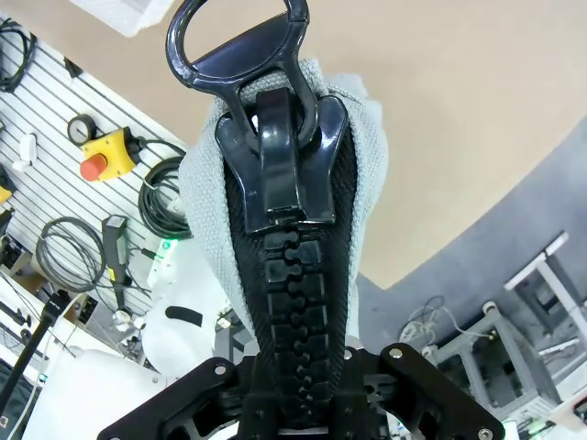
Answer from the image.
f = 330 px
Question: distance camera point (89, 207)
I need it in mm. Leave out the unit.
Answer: 607

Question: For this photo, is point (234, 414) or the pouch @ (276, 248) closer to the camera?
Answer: pouch @ (276, 248)

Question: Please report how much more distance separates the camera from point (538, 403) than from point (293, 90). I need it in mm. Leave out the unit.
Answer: 1048

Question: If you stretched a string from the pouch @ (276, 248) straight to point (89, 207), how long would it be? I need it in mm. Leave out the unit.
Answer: 682

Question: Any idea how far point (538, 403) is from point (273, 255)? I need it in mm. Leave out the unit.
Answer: 1791

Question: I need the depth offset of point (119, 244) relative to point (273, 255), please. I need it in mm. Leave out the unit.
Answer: 542

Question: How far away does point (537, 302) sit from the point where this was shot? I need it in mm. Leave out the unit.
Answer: 1606

